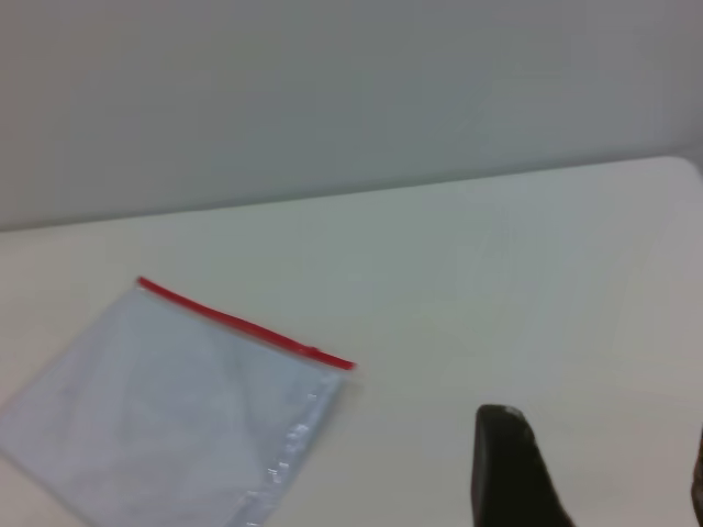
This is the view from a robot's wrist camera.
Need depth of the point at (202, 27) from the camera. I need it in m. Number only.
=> 0.612
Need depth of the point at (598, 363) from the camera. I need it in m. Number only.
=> 0.579
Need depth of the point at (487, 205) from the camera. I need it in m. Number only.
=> 0.742
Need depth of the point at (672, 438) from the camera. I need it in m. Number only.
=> 0.522
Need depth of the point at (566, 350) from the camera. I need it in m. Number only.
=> 0.594
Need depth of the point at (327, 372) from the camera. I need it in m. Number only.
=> 0.631
